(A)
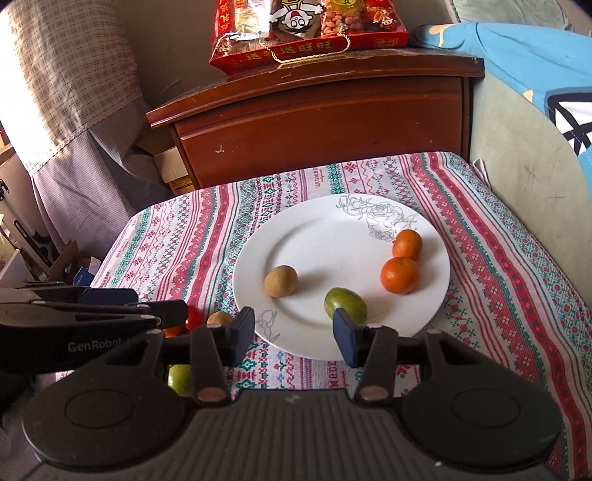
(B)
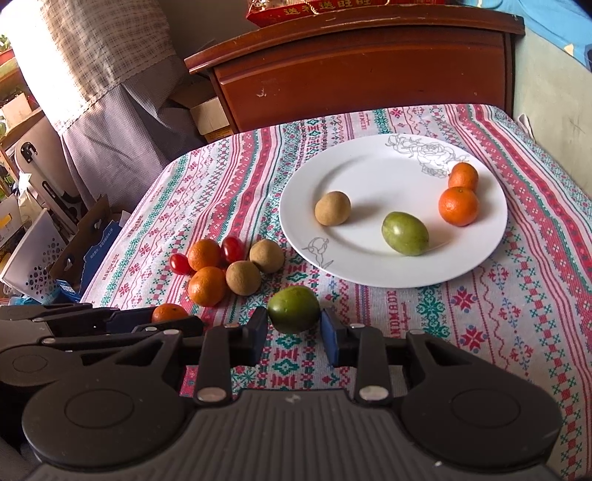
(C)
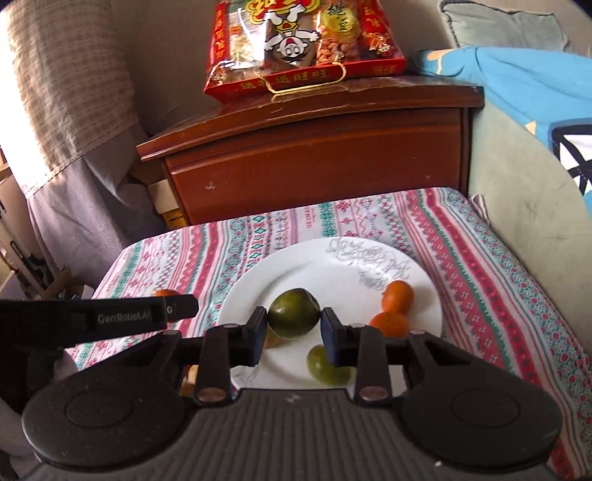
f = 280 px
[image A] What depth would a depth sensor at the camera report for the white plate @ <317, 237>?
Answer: 299mm
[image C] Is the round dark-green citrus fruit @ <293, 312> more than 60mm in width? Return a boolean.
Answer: false
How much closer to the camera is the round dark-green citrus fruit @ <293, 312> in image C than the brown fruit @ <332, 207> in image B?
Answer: 72mm
